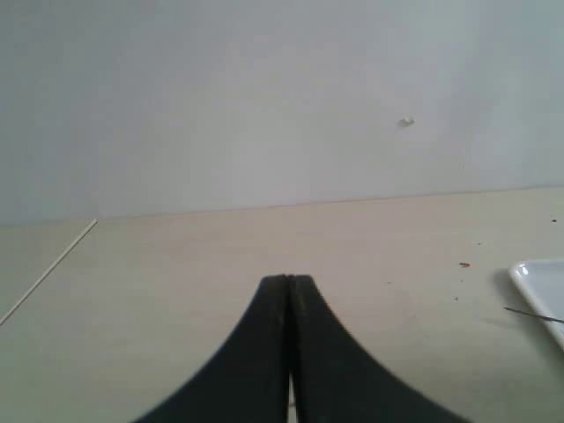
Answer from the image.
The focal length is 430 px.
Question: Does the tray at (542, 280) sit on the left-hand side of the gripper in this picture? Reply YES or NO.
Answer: NO

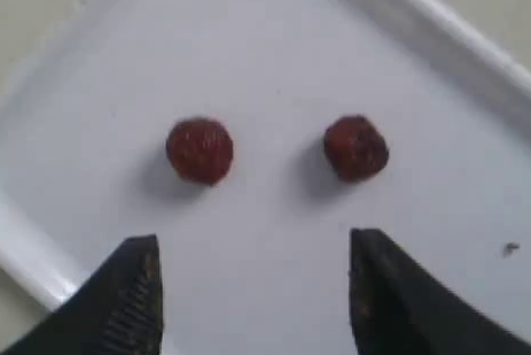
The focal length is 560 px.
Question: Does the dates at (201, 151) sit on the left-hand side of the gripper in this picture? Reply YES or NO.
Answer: YES

